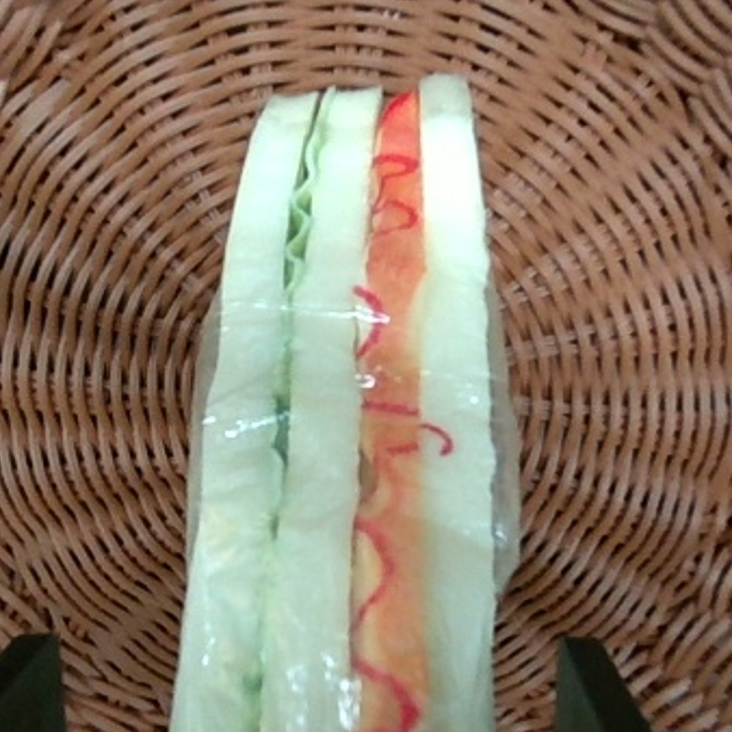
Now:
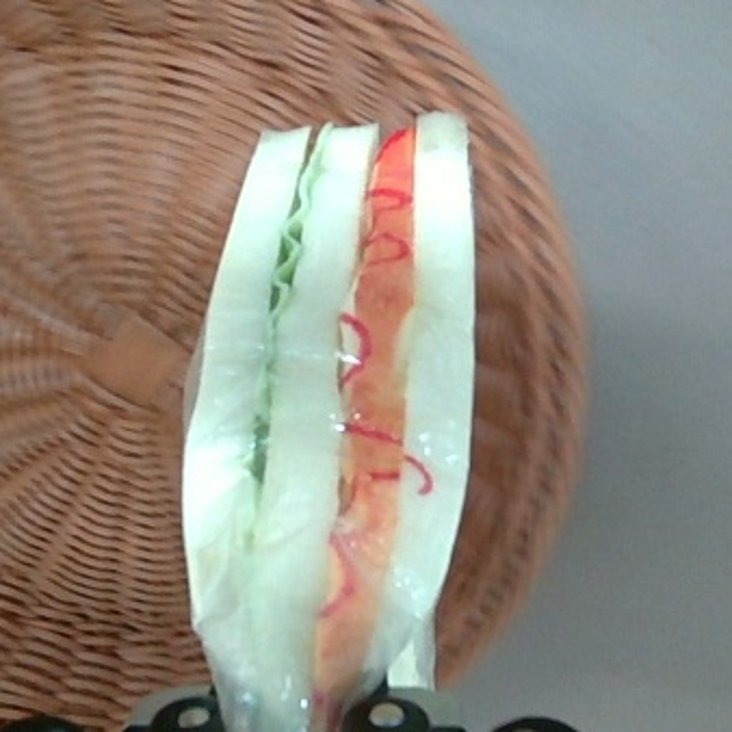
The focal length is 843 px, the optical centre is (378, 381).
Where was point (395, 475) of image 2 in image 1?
moved
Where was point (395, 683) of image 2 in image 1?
moved
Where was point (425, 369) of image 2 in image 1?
moved
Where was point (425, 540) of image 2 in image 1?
moved
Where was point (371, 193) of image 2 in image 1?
moved
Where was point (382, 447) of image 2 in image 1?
moved
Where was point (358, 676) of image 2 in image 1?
moved
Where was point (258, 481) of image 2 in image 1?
moved
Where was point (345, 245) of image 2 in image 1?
moved
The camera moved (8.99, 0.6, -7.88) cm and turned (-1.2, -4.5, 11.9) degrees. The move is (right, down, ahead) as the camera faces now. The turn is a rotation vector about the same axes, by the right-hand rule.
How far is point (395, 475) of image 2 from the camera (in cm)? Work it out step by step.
Match in image 1: it moved, so can't triangulate
Depth ≈ 13.3 cm
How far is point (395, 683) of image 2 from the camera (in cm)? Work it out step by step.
Match in image 1: it moved, so can't triangulate
Depth ≈ 12.7 cm
